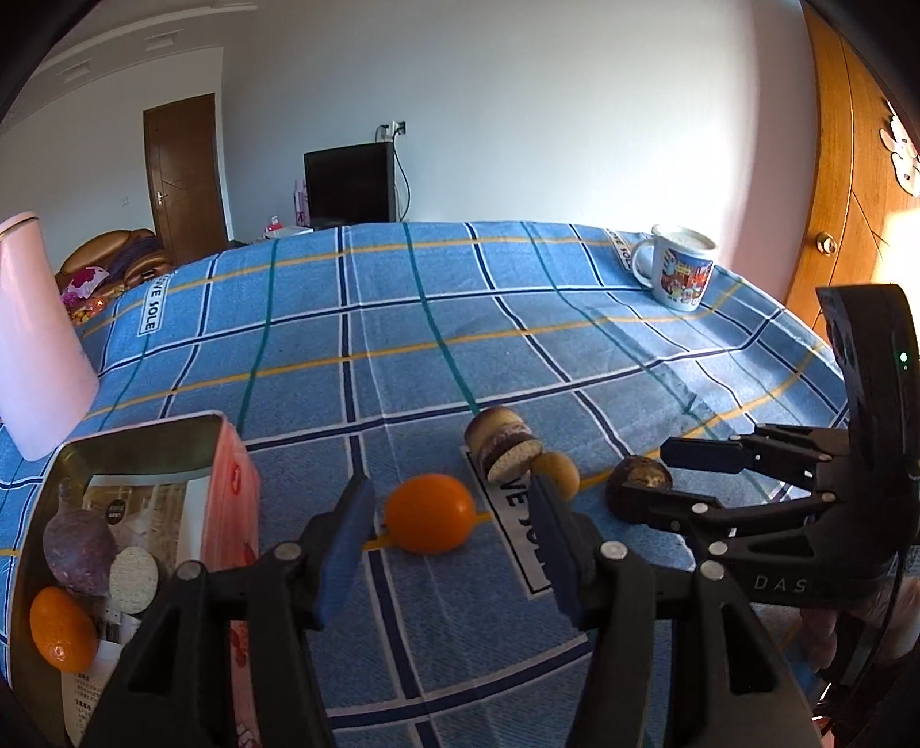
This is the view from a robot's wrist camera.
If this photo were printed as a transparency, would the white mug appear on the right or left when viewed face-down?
left

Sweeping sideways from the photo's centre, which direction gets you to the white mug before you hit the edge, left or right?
right

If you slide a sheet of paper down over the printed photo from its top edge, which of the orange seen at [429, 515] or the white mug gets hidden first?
the white mug

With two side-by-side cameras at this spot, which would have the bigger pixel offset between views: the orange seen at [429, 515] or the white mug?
the orange

